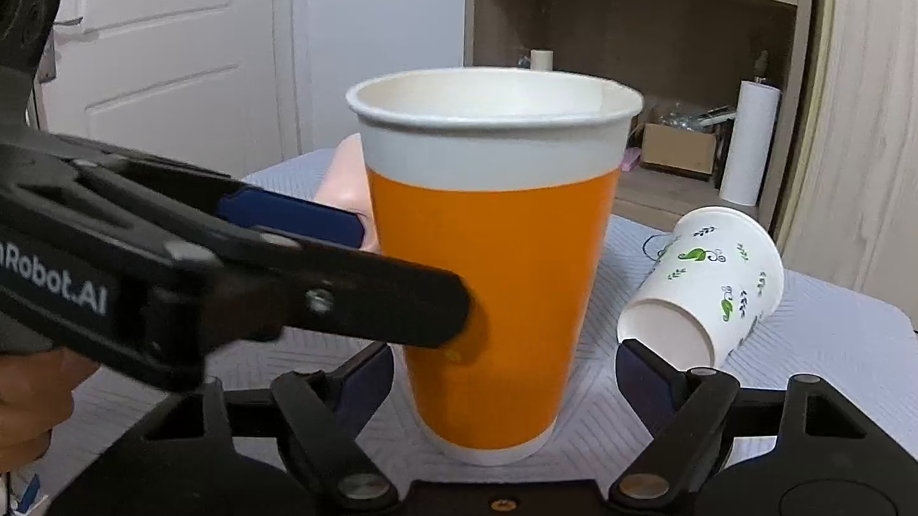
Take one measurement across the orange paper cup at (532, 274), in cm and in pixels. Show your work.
Physical size: about 12.3 cm
Edge pixels: (487, 68), (561, 400)
Size in the image = sqrt((561 - 487)^2 + (400 - 68)^2) = 340 px
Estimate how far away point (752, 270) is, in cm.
20.2
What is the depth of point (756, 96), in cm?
55.7
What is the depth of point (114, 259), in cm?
4.8
